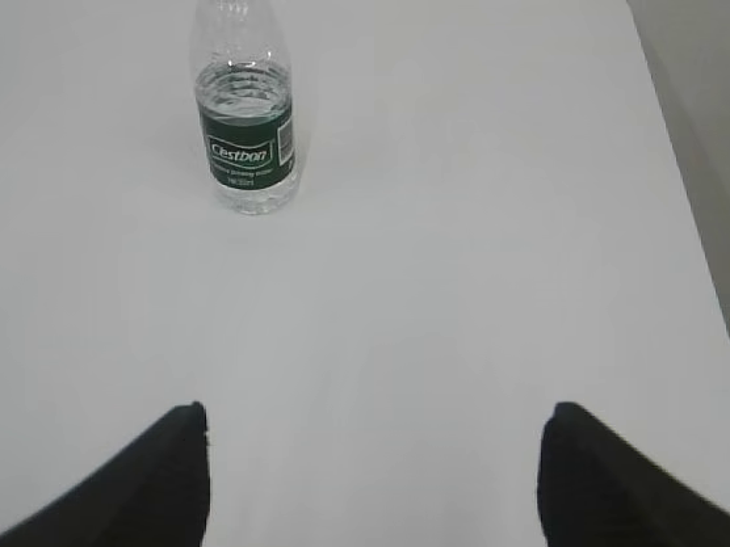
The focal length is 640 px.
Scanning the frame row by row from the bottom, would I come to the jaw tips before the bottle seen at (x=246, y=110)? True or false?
True
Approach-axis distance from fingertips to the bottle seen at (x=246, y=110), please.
About 11.8 inches
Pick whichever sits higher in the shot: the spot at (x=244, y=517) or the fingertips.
The fingertips
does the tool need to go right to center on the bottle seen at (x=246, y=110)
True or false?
False
